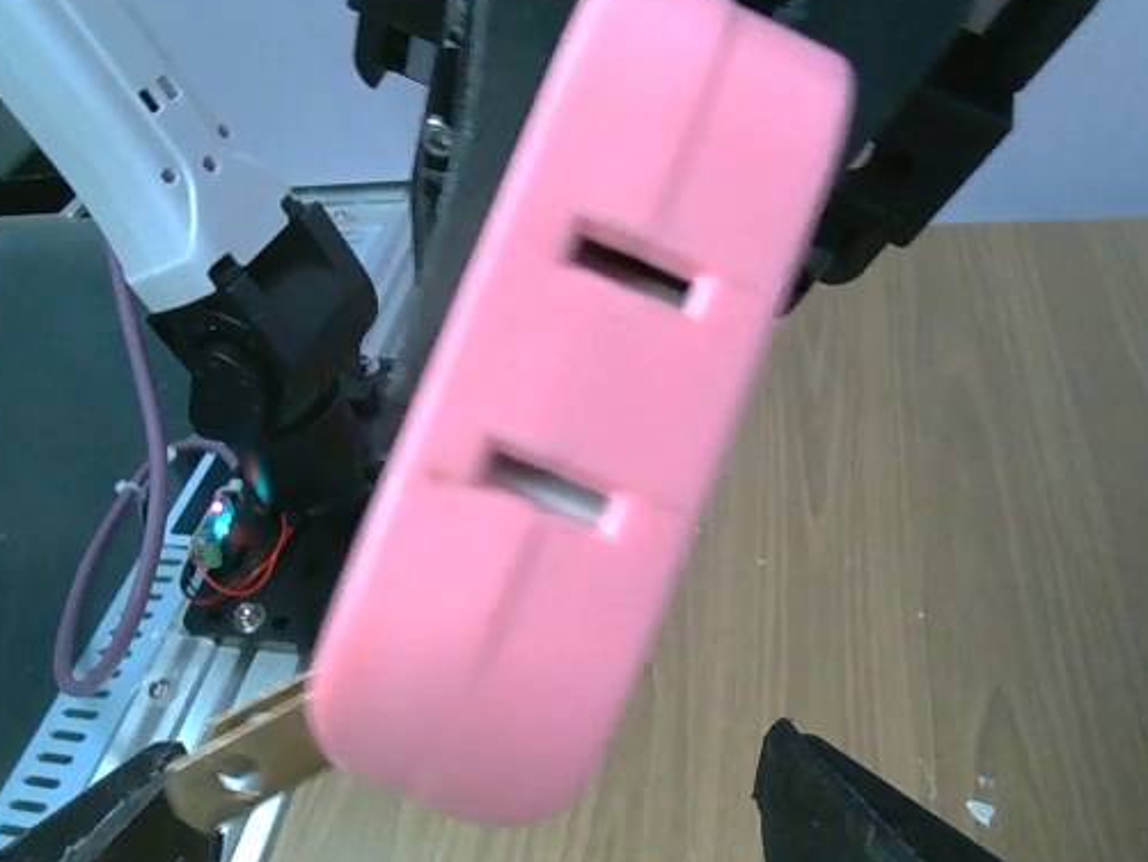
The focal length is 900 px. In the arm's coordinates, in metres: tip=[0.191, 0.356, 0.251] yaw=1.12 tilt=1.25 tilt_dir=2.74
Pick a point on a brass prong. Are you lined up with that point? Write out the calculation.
Brass prong: at (239, 771)
Spot straight below the gripper: below the image
Error right in the image ~ -0.021 m
Error up in the image ~ -0.005 m (measured parallel to the ground, though from here the point appears above the landing spot)
Image right, in the arm's axes = (cos(yaw), sin(yaw)) = (cos(1.12), sin(1.12)) = (0.436, 0.900)
Image up, in the arm's axes = (-sin(yaw), cos(yaw)) = (-0.900, 0.436)
Move = error right * image right + error up * image up = -0.021 * (0.436, 0.900) + (-0.005) * (-0.900, 0.436) = (-0.005, -0.021) m
Target = tip + move = (0.191, 0.356) + (-0.005, -0.021) = (0.186, 0.335) m
Length of the move = sqrt((-0.005)**2 + (-0.021)**2) = 0.022 m
Lined up (within 0.02 m)? 0.022 >= 0.02, so no
